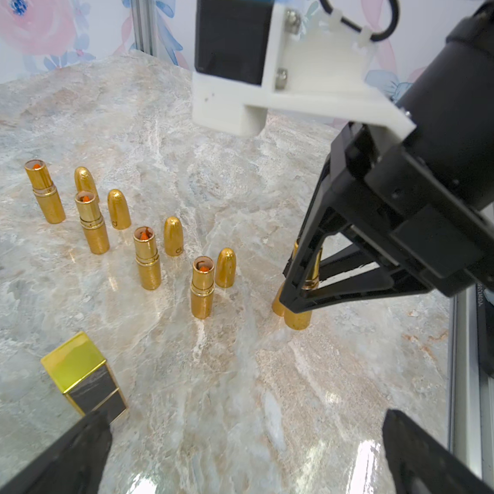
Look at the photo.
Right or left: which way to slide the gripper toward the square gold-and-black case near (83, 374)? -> Left.
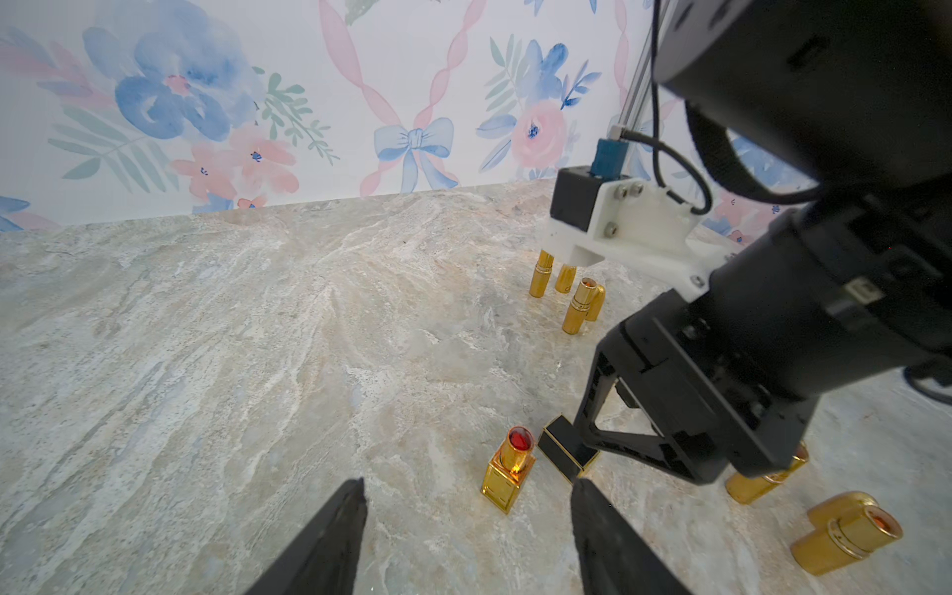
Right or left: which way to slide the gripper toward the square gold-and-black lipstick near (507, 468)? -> Right.
